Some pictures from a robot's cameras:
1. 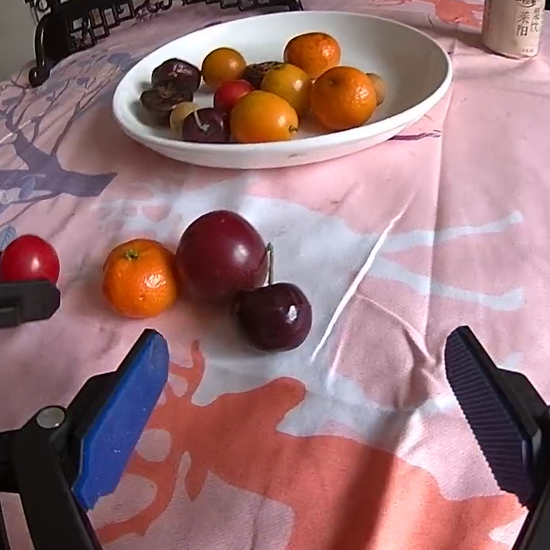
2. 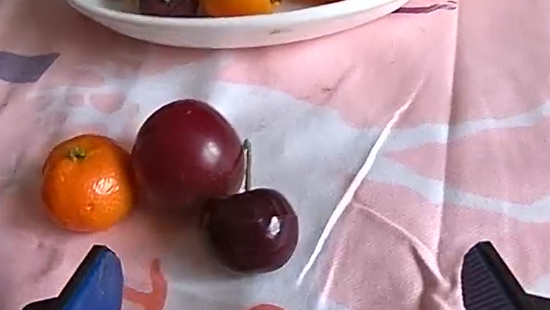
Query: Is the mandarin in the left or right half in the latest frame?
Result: left
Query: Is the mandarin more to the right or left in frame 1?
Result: left
